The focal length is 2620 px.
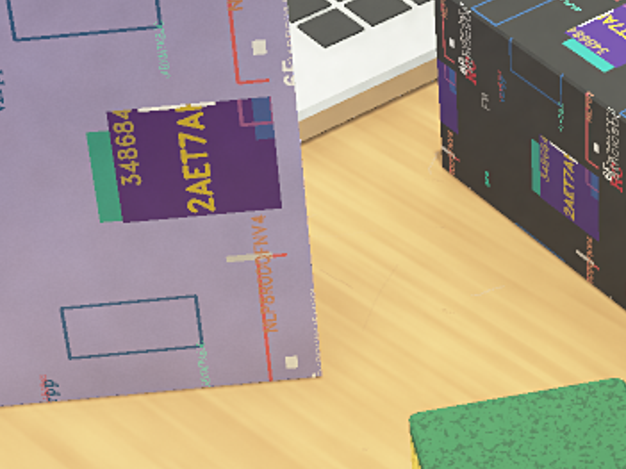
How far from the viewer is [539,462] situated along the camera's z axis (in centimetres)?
66.4

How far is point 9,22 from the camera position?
0.661 meters

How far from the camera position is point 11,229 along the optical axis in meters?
0.701

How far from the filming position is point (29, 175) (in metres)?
0.690

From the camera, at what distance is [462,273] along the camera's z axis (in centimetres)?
77.2

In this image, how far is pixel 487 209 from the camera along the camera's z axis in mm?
795

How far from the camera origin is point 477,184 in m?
0.797

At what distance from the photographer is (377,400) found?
0.731 m

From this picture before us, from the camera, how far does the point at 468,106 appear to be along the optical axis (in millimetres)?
782
